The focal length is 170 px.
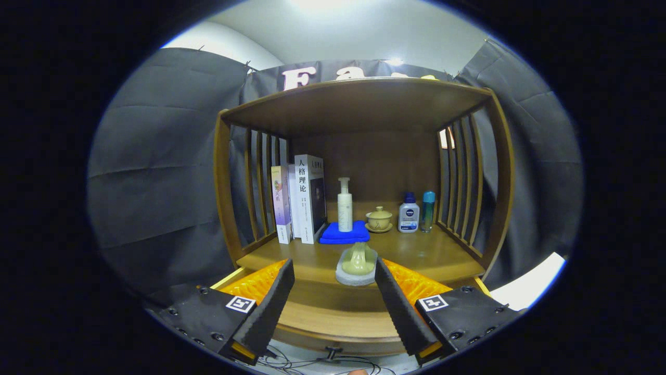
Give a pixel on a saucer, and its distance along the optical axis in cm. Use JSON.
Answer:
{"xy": [380, 230], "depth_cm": 48.5}

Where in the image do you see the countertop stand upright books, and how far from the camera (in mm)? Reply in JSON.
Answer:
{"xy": [302, 200], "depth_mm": 434}

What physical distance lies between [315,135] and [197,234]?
822 mm

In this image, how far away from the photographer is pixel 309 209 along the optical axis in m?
0.433

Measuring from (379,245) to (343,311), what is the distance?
0.210 metres

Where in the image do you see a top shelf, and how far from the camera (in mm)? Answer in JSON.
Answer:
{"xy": [359, 101], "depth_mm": 309}

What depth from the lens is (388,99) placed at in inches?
11.38

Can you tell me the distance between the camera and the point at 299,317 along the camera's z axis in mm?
266

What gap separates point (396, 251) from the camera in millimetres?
369

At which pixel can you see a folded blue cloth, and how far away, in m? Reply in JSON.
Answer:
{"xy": [343, 234], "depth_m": 0.447}

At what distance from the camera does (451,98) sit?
234 mm

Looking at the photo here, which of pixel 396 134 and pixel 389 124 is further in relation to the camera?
pixel 396 134

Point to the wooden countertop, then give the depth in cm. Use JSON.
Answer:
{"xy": [432, 255], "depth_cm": 32.0}

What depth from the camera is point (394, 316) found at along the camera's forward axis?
0.077 m

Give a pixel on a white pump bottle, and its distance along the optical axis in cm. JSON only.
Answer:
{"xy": [344, 205], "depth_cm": 49.5}

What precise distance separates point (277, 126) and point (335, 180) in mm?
289

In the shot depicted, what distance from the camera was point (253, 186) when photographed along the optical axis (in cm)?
43.3

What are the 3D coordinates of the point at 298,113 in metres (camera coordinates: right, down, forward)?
(-0.090, -0.221, 0.358)

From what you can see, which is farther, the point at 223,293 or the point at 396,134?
the point at 396,134

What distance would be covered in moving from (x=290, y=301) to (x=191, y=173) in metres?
0.833

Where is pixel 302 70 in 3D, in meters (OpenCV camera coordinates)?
(-0.193, -0.800, 0.691)

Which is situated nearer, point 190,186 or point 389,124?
point 389,124

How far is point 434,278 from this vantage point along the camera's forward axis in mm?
236
